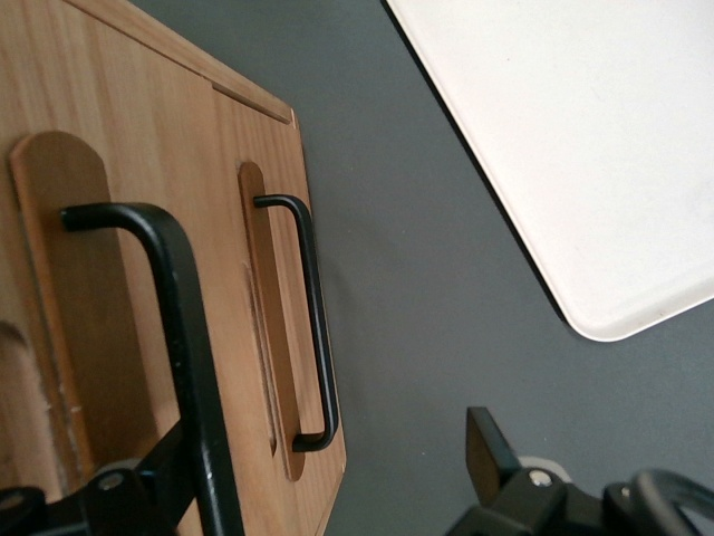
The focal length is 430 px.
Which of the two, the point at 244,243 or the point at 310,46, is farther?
the point at 310,46

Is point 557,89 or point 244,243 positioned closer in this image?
point 244,243

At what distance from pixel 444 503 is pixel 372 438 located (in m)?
0.097

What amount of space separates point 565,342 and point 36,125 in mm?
390

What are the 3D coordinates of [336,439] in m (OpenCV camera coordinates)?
(-0.024, 0.160, 0.401)

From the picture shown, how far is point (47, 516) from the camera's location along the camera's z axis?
0.310ft

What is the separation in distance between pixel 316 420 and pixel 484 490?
0.768 feet

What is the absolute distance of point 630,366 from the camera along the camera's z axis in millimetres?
373

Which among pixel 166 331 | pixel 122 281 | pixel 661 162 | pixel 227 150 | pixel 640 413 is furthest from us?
pixel 640 413

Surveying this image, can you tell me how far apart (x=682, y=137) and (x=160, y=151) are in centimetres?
37.7

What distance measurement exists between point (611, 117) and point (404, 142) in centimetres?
16.7

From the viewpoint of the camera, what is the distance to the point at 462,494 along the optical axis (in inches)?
16.57

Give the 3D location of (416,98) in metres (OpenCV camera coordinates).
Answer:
(0.046, -0.145, 0.366)

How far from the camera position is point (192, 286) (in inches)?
5.01

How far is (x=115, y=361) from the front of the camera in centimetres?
13.4

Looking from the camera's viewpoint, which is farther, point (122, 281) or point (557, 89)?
point (557, 89)

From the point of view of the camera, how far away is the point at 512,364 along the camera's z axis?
1.282ft

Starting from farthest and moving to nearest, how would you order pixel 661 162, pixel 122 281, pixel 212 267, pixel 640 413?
pixel 640 413 → pixel 661 162 → pixel 212 267 → pixel 122 281

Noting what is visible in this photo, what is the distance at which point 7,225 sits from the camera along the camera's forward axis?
0.355 ft

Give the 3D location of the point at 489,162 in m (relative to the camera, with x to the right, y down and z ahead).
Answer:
(0.107, -0.090, 0.363)

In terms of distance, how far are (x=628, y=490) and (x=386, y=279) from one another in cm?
31.1

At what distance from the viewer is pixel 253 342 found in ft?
0.813

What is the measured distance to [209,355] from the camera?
0.430 feet
